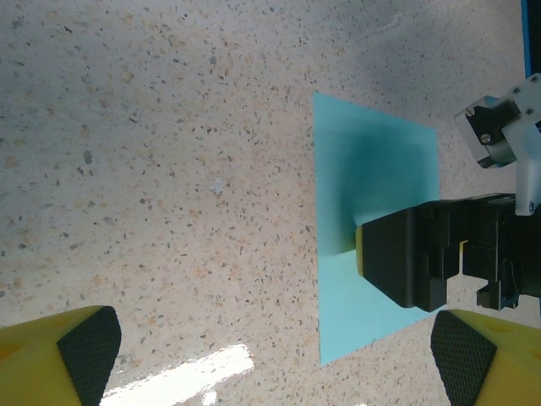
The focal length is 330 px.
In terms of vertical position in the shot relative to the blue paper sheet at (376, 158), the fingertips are further down.
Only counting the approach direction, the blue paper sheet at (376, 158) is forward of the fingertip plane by 19.7 cm.
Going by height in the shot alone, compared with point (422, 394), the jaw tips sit higher.
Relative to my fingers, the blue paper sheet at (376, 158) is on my right.
